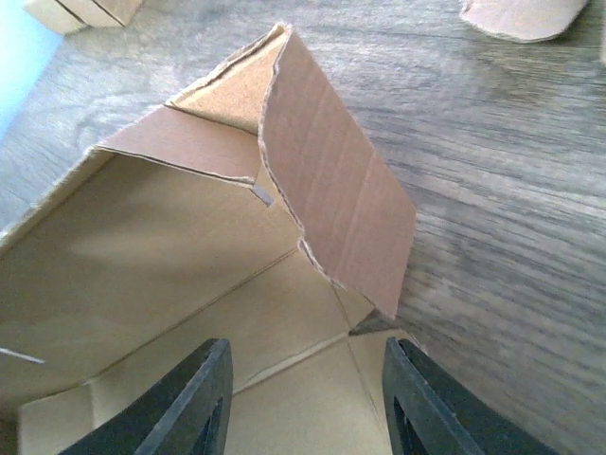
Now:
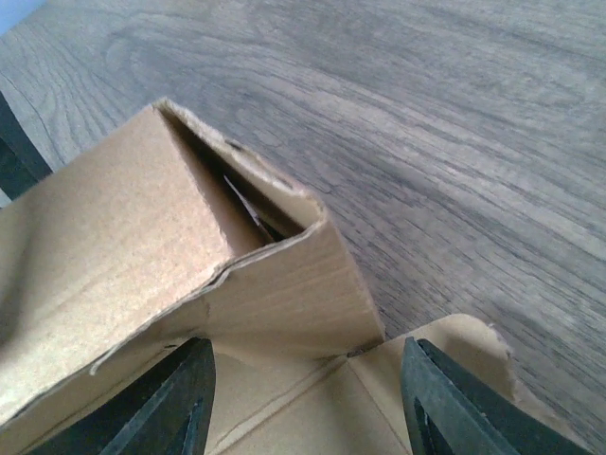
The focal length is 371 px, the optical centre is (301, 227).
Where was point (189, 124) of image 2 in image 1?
moved
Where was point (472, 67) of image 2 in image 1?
[355, 71]
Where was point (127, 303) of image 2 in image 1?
moved
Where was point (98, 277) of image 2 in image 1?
moved
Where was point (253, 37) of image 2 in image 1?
hidden
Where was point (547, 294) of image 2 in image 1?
[438, 243]
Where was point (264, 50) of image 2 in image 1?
hidden
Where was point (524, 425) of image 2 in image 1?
on the gripper
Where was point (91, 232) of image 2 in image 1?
moved
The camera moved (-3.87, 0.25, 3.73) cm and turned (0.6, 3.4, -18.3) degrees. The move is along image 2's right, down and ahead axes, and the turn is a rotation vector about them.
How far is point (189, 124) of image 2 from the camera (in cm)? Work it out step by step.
In image 1: it moved, so can't triangulate
Depth ~ 8.2 cm
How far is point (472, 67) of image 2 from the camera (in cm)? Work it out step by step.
In image 1: (355, 71)
Lens distortion: small
With the camera's turn undone = (355, 71) rotated by (-0.6, -3.4, 18.3) degrees = (378, 98)
Parallax in x = 378 - 472 = -94 px
Pixels from centre = 378 - 301 = 77 px
Depth = (focal length * move right - pixels from centre * move ahead) / parallax = (371 * (-3.87) - 77 * 3.73) / (-94) = (-1435.77 - 287.21) / (-94) = -1722.98 / (-94) = 18.3 cm
